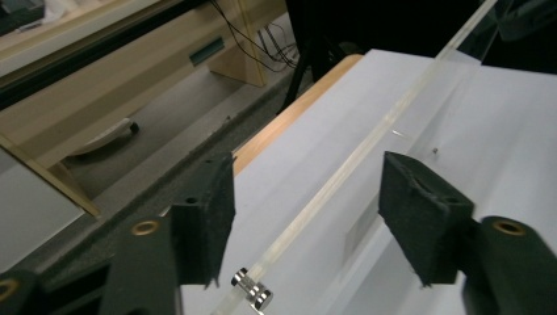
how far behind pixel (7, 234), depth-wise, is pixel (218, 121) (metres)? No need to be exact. 0.5
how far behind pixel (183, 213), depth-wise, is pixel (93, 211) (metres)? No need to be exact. 1.2
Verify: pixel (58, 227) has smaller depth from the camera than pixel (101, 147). Yes
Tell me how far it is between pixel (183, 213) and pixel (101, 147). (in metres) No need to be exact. 1.9
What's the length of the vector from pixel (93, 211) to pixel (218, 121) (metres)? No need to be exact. 0.8
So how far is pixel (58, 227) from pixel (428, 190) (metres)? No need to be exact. 1.5
